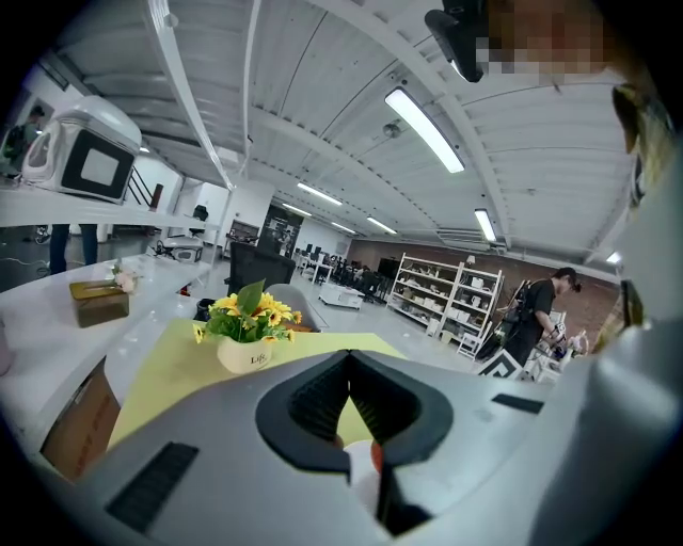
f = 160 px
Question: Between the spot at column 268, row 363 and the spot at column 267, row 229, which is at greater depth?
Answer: The spot at column 267, row 229 is deeper.

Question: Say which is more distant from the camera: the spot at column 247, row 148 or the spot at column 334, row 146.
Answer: The spot at column 334, row 146 sits farther back.

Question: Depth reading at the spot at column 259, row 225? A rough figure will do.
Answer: It's about 16 ft away.

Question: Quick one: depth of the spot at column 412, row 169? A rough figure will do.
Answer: Roughly 8 ft from the viewpoint.

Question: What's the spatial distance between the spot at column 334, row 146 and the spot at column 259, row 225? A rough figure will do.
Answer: About 12 ft, straight-line.

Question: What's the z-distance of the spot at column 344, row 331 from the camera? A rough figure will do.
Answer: About 8 ft from the camera.

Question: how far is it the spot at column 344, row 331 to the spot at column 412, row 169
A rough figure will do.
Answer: roughly 10 ft

